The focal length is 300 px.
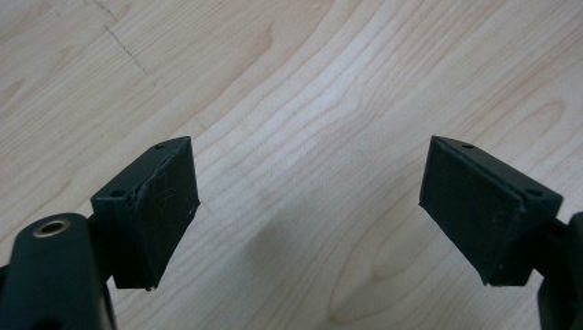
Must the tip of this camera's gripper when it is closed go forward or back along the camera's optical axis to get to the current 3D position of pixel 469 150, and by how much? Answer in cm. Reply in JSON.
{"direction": "back", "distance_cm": 2.2}

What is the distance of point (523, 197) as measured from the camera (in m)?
0.07

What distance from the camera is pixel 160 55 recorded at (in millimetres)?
176

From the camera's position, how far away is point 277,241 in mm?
121

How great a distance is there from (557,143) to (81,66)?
25.1cm

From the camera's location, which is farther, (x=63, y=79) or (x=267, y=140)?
(x=63, y=79)

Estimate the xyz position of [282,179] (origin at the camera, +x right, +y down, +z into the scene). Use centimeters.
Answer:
(-0.4, 0.6, 13.1)

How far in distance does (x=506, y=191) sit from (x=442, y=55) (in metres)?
0.10

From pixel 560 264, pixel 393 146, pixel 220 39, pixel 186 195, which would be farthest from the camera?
pixel 220 39

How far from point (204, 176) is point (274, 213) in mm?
39

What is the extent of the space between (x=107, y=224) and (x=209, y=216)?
6.4 cm

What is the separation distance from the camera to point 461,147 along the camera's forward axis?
8.7cm

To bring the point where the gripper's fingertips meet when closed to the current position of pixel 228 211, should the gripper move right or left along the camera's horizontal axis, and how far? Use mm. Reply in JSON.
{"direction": "left", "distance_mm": 32}

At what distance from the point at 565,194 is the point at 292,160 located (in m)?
0.10

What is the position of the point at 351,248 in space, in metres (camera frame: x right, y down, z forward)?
(0.023, 0.032, 0.114)

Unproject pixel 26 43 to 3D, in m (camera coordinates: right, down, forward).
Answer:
(-0.183, -0.084, 0.205)

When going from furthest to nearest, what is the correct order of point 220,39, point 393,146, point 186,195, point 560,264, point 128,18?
point 128,18 > point 220,39 > point 393,146 > point 186,195 > point 560,264

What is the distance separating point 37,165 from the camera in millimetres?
159

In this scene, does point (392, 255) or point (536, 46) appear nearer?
point (392, 255)

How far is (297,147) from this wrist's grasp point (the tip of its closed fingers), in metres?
0.03

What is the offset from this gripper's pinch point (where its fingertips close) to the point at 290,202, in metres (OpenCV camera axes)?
(-0.005, 0.020, 0.018)

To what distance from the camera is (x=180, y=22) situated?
0.604ft

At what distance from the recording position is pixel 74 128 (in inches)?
6.49

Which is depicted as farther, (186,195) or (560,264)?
(186,195)

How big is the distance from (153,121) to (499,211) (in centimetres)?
15.3

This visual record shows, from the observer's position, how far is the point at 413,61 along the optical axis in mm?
143

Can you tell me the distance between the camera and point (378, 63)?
14.5 cm
